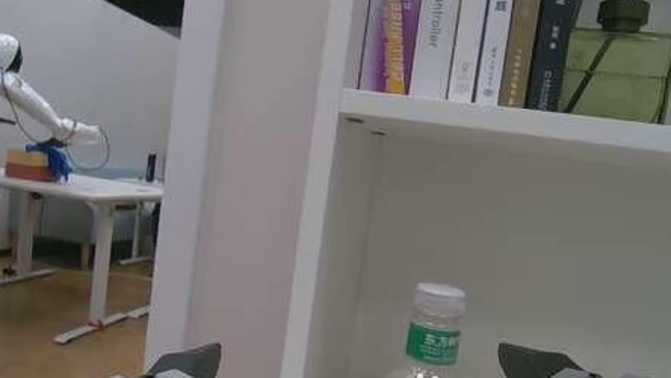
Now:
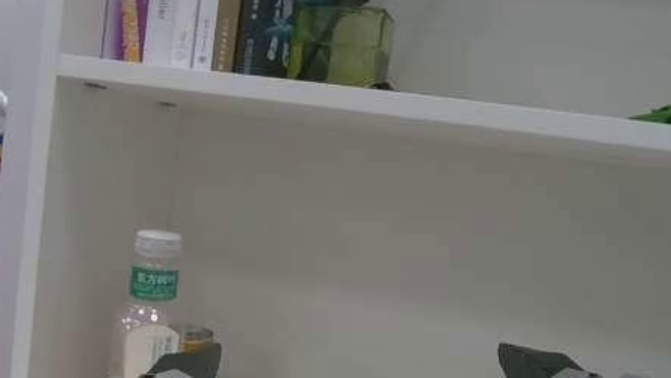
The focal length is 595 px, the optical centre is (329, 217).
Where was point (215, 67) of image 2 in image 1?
[504, 101]
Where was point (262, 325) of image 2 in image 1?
[467, 371]
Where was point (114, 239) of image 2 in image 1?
[340, 285]
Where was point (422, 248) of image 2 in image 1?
[655, 289]
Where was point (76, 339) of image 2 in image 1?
out of view
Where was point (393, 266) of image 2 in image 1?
[622, 308]
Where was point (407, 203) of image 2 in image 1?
[639, 240]
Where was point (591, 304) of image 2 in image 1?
out of view
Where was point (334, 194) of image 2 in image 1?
[555, 230]
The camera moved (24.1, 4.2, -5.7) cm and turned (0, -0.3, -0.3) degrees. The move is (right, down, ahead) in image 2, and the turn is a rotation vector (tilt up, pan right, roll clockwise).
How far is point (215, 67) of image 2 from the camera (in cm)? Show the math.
Match in image 1: (504, 101)
Lens distortion: small
Corrected for the turn = (504, 101) rotated by (0, 0.3, 0.3) degrees = (508, 102)
Parallax in x = 508 - 215 = 293 px
Pixels from centre = 508 - 329 = 179 px
Depth = (focal length * move right - pixels from centre * move ahead) / parallax = (595 * 24.1 - 179 * (-5.7)) / 293 = (14339.5 - (-1020.3)) / 293 = 15359.8 / 293 = 52.4 cm
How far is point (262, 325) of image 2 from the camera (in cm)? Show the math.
Match in image 1: (467, 371)
Lens distortion: small
Corrected for the turn = (467, 371) rotated by (0, 0.3, 0.3) degrees = (469, 372)
Parallax in x = 469 - 262 = 207 px
Pixels from centre = 469 - 329 = 140 px
Depth = (focal length * move right - pixels from centre * move ahead) / parallax = (595 * 24.1 - 140 * (-5.7)) / 207 = (14339.5 - (-798)) / 207 = 15137.5 / 207 = 73.1 cm
